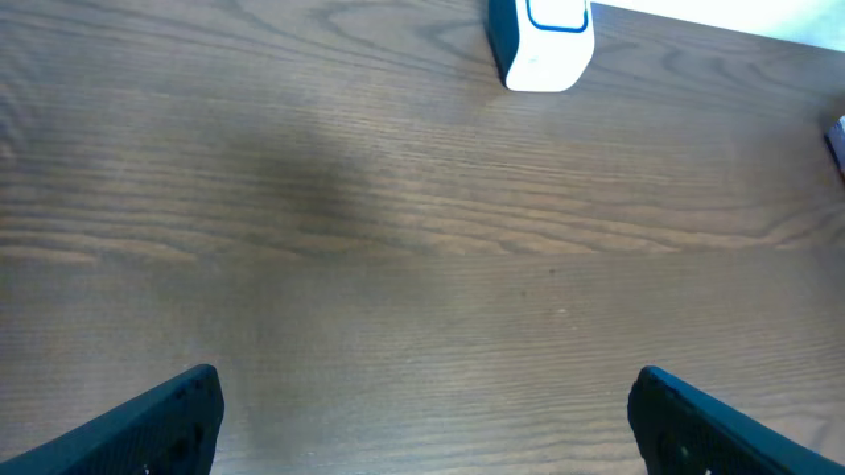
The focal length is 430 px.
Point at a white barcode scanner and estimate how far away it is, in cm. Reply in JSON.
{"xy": [541, 28], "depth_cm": 40.5}
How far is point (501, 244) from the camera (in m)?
0.381
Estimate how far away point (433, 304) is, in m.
0.342
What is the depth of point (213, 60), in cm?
36.6
